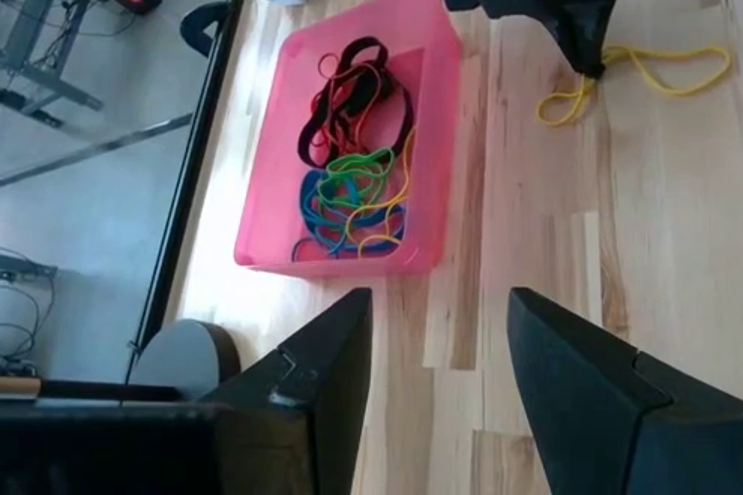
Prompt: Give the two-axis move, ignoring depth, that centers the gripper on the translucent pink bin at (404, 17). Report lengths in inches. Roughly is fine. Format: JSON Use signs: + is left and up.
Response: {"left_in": 1, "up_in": 3}

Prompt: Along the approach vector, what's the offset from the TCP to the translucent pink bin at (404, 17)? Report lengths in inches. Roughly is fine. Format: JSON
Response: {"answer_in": 16}

